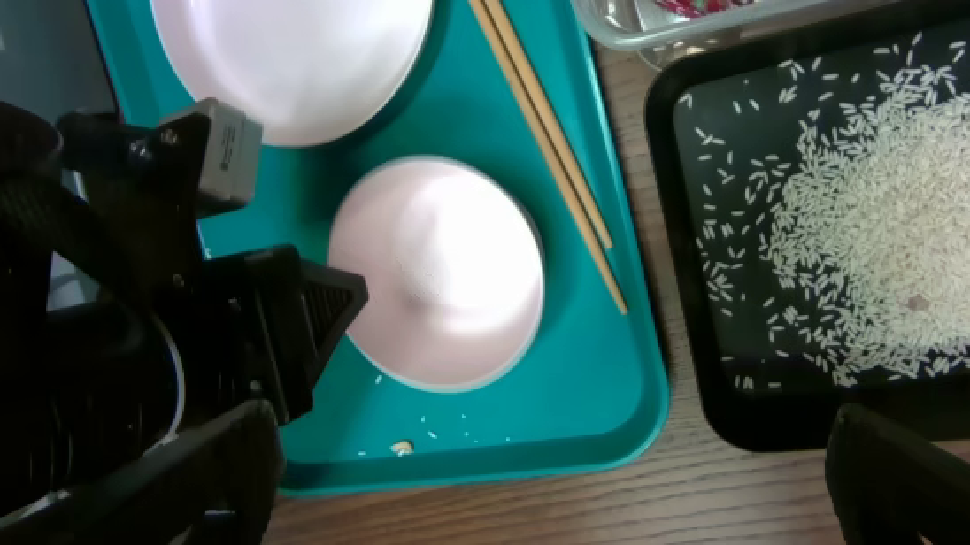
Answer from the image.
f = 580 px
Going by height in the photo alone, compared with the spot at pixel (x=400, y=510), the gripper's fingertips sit higher.
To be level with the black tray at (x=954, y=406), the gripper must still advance 14 centimetres.
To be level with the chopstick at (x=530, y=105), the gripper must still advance 23 centimetres.
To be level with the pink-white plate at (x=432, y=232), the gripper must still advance 23 centimetres.
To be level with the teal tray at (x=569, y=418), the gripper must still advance 18 centimetres.
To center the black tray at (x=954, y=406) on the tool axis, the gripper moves 19 centimetres to the right and 12 centimetres down.
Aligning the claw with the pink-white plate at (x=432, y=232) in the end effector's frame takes 7 centimetres to the left and 7 centimetres down.
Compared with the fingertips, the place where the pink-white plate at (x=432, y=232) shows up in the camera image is higher.
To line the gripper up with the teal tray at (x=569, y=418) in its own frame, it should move 1 centimetre to the right and 17 centimetres down.
